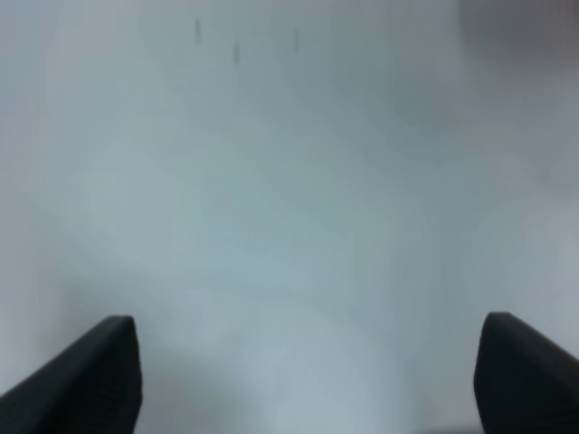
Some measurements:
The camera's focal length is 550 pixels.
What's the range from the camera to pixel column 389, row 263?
359 mm

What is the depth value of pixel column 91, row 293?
339 mm

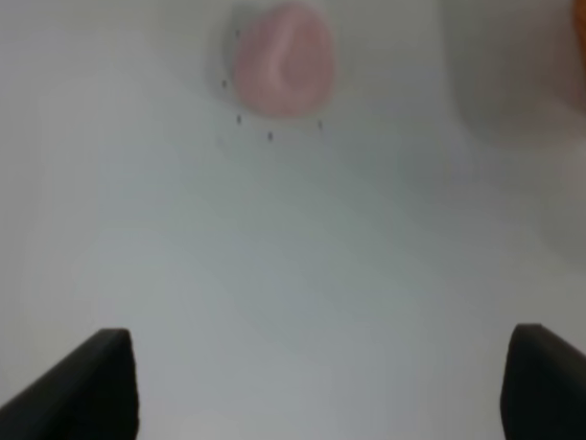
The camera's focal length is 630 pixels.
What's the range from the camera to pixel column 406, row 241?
406 mm

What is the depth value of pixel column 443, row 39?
437 mm

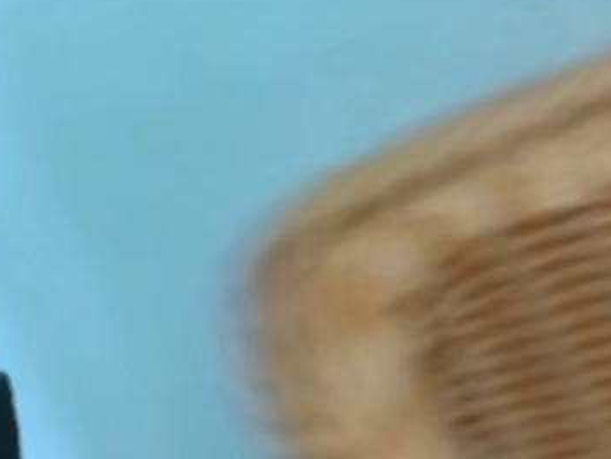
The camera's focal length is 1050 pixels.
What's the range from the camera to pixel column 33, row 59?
267 mm

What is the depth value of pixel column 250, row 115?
275 mm

